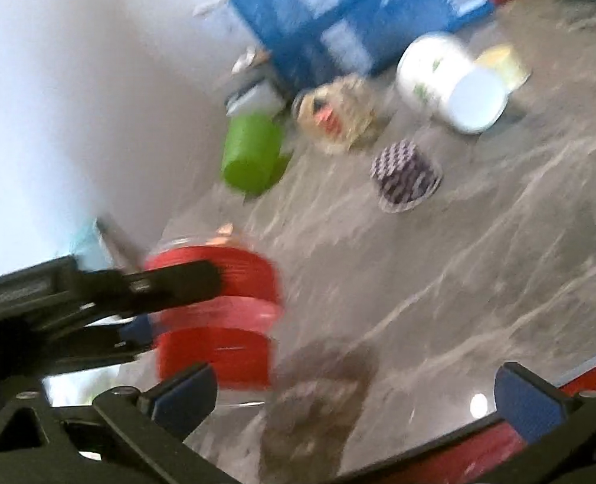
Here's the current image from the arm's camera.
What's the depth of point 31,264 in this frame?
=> I'd say 101.0 cm.
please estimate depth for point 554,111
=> 26.8 cm.
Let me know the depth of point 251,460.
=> The camera is 22.7 cm from point 251,460.
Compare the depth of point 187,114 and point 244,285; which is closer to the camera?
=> Point 244,285 is closest.
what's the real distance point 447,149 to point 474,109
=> Looks like 4.0 cm.
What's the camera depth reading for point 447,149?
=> 32.1 cm.
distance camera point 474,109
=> Approximately 29.6 cm.
